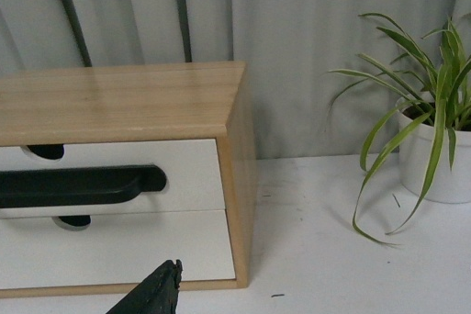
**Question:** Would moving the gripper 56 centimetres in its pointing direction leave it still before the drawer at pixel (186, 162)? Answer in JSON.
**Answer:** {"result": false}

**Question:** L/R offset to the drawer at pixel (186, 162) from the tips (cm)? Round it. Answer in JSON. Count right as positive.
**Answer:** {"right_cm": -10}

